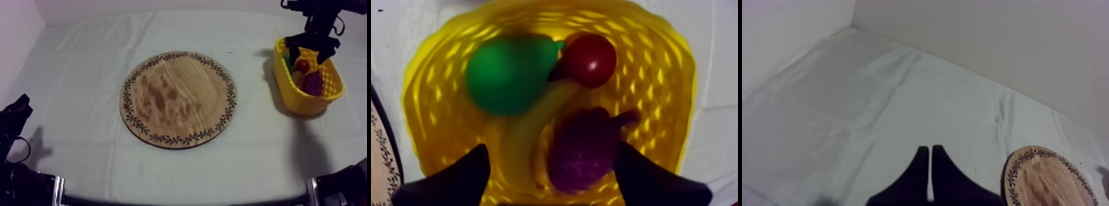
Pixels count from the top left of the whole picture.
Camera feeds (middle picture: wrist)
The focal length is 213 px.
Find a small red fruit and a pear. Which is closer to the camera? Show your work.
Small red fruit: at (592, 59), depth ≈ 17.0 cm
Pear: at (508, 71), depth ≈ 14.4 cm
Compare the depths: 14.4 < 17.0
Closer to the camera: pear
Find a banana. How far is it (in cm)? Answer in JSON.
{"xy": [534, 123], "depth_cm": 19.0}
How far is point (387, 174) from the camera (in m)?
0.209
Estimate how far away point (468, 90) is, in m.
0.151
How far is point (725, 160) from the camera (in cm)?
30.4
